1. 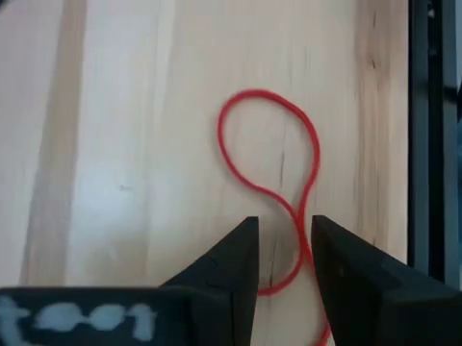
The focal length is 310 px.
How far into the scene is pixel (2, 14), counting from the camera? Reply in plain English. I'd say 129 mm.
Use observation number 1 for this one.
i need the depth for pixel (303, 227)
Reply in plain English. Pixel (303, 227) sits about 116 mm away.
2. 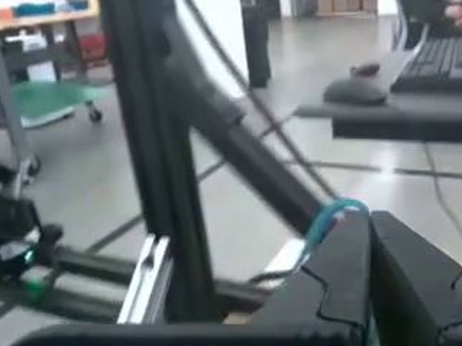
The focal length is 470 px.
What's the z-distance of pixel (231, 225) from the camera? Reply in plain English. 2299 mm, roughly.
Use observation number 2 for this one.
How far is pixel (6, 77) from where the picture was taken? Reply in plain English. Maybe 3038 mm.
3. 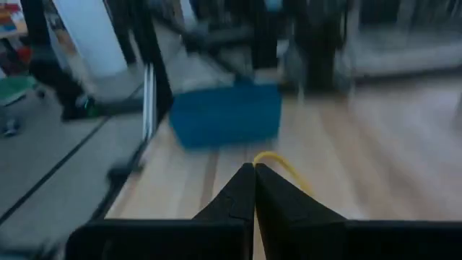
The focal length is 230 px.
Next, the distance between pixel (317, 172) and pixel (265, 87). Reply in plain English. About 190 mm apart.
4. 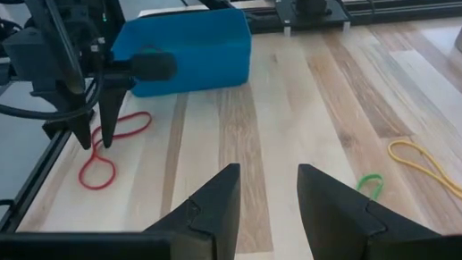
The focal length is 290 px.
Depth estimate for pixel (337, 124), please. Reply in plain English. Its depth is about 334 mm.
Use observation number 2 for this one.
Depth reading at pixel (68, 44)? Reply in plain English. Maybe 4066 mm.
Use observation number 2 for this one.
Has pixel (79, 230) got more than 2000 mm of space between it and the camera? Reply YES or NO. YES
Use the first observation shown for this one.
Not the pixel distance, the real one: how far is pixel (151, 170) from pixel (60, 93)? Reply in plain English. It comes to 46 mm.
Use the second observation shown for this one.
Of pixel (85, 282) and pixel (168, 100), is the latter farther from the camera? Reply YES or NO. NO
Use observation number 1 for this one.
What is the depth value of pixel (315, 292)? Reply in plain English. Roughly 113 mm from the viewpoint.
